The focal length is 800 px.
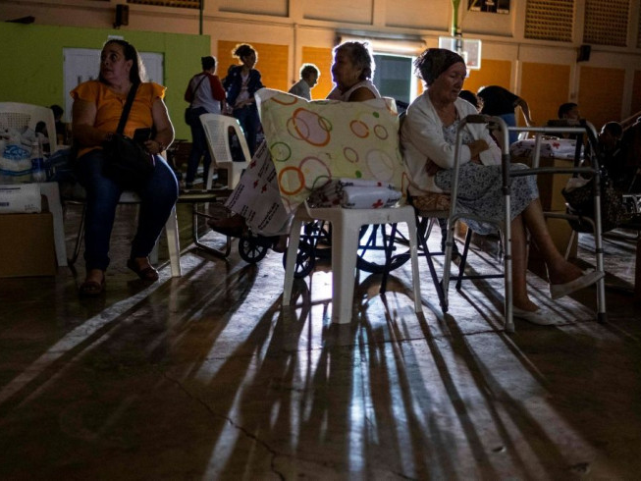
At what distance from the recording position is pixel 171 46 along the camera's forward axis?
42.0 ft

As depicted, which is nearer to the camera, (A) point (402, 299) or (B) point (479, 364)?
(B) point (479, 364)

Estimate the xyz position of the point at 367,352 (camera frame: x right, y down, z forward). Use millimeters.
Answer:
(172, 411, 2925)

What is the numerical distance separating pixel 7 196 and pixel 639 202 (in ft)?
12.4

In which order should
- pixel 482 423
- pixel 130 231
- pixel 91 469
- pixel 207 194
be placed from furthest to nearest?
1. pixel 130 231
2. pixel 207 194
3. pixel 482 423
4. pixel 91 469

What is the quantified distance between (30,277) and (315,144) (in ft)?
5.80

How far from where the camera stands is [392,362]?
2.81 metres

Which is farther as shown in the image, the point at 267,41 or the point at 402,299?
the point at 267,41

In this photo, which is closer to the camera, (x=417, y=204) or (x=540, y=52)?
(x=417, y=204)

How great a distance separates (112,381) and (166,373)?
177 mm

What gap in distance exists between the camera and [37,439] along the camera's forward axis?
6.85 feet

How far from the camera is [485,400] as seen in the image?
2.45m

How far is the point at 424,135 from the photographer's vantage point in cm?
354

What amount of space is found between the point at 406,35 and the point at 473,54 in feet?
11.7

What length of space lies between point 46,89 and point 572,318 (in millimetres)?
10838

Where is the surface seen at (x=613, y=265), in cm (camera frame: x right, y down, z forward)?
(182, 16, 495)

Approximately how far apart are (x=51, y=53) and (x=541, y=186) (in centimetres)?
950

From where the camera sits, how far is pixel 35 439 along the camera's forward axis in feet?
6.85

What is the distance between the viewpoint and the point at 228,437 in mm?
2120

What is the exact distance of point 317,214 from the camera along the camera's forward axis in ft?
11.1

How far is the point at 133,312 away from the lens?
11.3 feet

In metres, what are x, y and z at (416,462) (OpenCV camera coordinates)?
(0.24, 0.55, 1.98)

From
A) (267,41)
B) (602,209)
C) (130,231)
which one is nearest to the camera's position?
(602,209)
